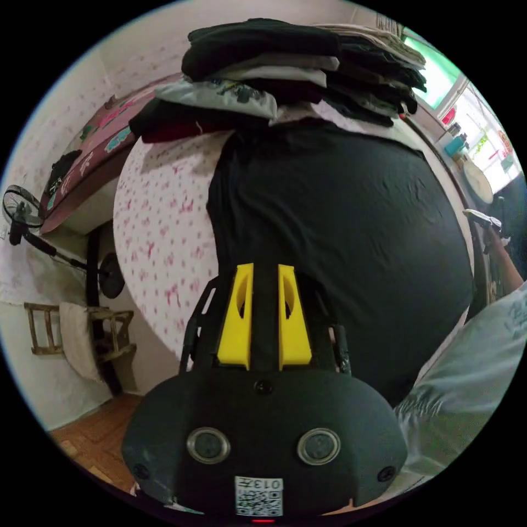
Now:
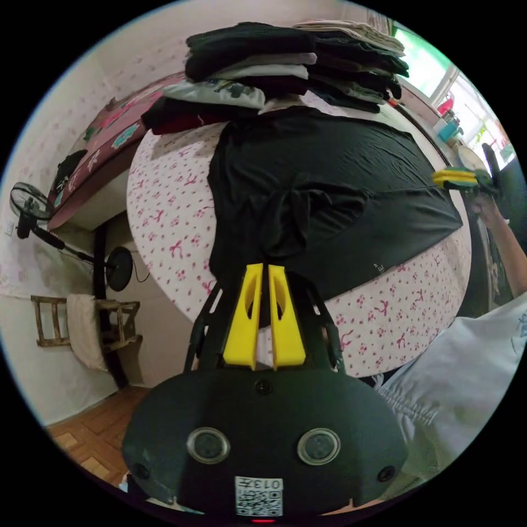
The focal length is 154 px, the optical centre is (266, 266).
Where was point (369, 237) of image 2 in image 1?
[385, 282]
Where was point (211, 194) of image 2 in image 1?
[211, 227]
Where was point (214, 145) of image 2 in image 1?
[215, 161]
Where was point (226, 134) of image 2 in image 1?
[230, 148]
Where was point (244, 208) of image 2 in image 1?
[252, 250]
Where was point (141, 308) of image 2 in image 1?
[135, 317]
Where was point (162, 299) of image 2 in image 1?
hidden
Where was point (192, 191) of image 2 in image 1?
[188, 220]
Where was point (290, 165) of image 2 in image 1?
[305, 193]
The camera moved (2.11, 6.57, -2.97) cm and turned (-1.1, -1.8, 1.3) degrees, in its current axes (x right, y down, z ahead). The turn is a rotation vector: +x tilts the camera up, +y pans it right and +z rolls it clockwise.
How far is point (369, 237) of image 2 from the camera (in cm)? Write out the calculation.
Match in image 1: (385, 282)
Lens distortion: too large to triangulate
Estimated depth ≈ 22.6 cm
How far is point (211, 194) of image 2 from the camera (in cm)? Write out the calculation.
Match in image 1: (211, 227)
Lens distortion: too large to triangulate
Estimated depth ≈ 24.0 cm
